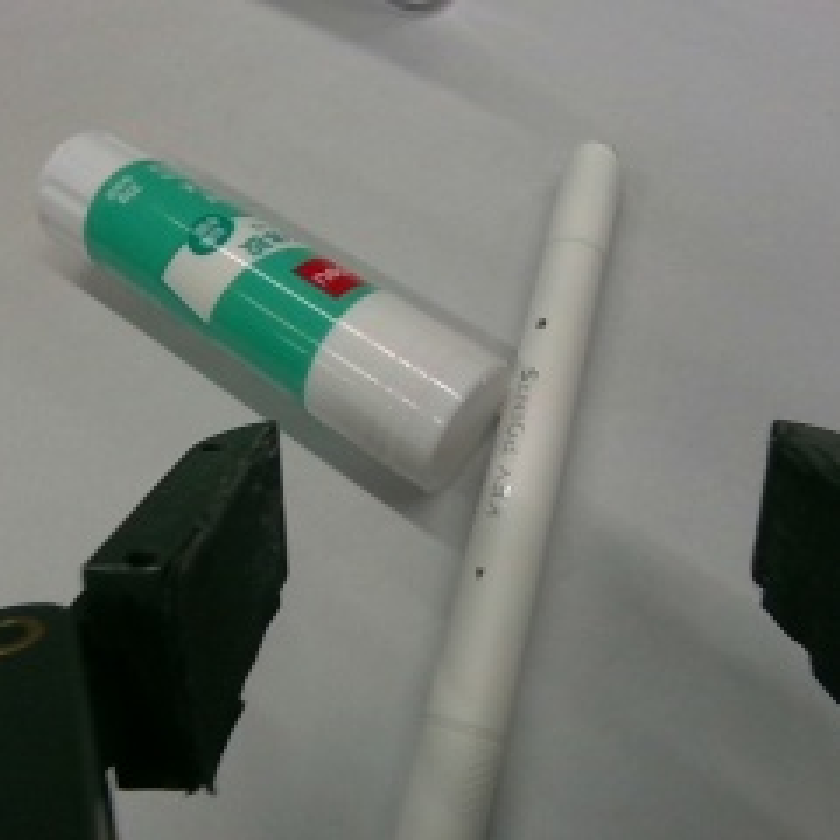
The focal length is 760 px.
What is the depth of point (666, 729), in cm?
12.0
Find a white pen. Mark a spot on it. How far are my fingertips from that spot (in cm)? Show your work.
Where the fingertips would meet: at (513, 463), depth ≈ 11.2 cm
White pen: at (519, 460), depth ≈ 13.5 cm
Forward = object depth - fingertip depth = 13.5 - 11.2 = 2.3 cm
Right of the fingertips ≈ 0.3 cm
Down from the fingertips ≈ 0.1 cm
Straight-line distance = √(forward² + right² + down²) = √(2.3² + 0.3² + 0.1²) = 2.3 cm
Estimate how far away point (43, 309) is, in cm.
15.9
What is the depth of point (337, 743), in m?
0.121
